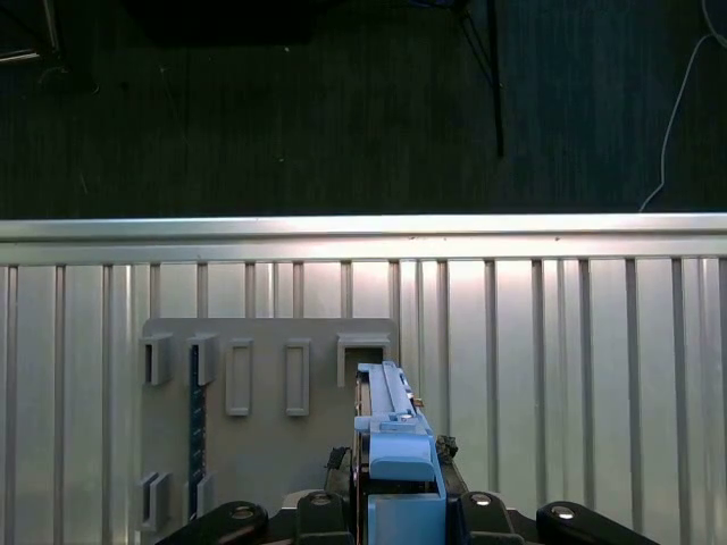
Query: Measured from the camera, is the surface at <517, 462> farther than the disk at <393, 449>? Write 1 for yes and 0 for no.
Result: 1
Query: The surface at <222, 168> nearer to the lens than the grey fixture plate at <266, 391>? Write 1 for yes and 0 for no.
Result: 0
Query: At what distance from the camera does the surface at <70, 63> appear?
Result: 1094 millimeters
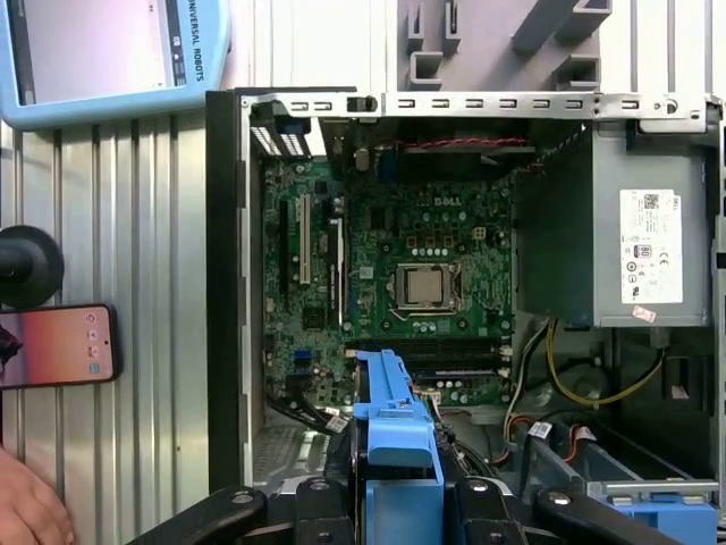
Query: Measured from the camera, is the surface at <658, 402> farther than the phone at <58, 344>? Write 1 for yes and 0 for no.
Result: 0
Query: The surface at <101, 161> nearer to the lens than the surface at <338, 517>? Write 1 for yes and 0 for no.
Result: 0
Query: At what distance from the camera does the tablet at <112, 57> appear?
Result: 429 millimeters
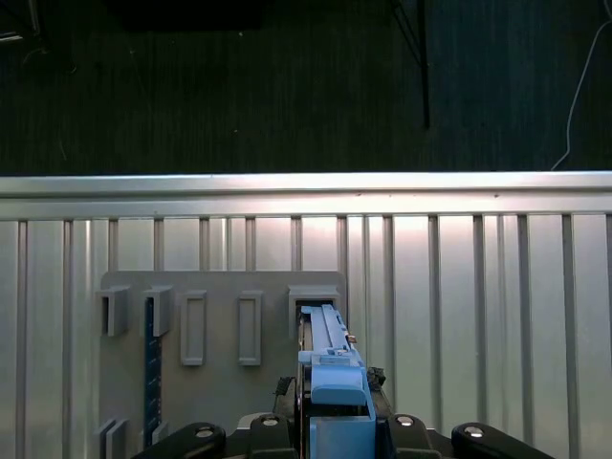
Query: Measured from the camera, is the disk at <325, 355> farther than the plate at <144, 288>? Write 1 for yes and 0 for no.
Result: 0
Query: The surface at <63, 35> nearer to the lens than the surface at <254, 226>? Write 1 for yes and 0 for no.
Result: 0
Query: At what distance from the camera does the surface at <338, 54> appear?
Result: 1158 millimeters
